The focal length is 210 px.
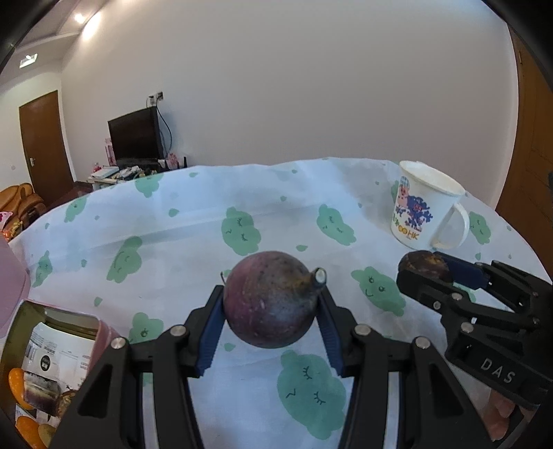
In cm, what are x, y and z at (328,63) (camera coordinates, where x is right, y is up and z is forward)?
(29.8, 90.3, 79.4)

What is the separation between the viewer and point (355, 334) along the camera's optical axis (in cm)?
7.3

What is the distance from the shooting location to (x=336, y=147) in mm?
1060

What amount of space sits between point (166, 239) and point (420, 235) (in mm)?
313

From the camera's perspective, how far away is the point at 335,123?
38.76 inches

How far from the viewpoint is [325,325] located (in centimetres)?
9.0

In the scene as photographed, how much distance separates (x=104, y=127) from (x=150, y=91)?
38.07 inches

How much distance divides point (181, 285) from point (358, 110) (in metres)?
1.140

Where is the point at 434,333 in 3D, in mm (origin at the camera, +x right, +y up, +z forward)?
(150, -90, 135)

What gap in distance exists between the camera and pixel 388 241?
9.69 inches

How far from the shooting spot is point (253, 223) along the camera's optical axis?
0.257m

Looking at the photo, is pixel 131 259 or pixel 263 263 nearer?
pixel 263 263

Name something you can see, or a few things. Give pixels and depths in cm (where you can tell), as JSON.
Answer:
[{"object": "box", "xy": [52, 362]}, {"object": "cloth", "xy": [193, 221], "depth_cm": 24.5}, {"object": "round purple fruit", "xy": [269, 300], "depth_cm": 8.6}]

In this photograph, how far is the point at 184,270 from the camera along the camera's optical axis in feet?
0.658

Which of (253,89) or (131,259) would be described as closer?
(131,259)

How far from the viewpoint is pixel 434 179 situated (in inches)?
8.04

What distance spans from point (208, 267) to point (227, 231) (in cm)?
5.5

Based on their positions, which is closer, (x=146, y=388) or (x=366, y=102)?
(x=146, y=388)
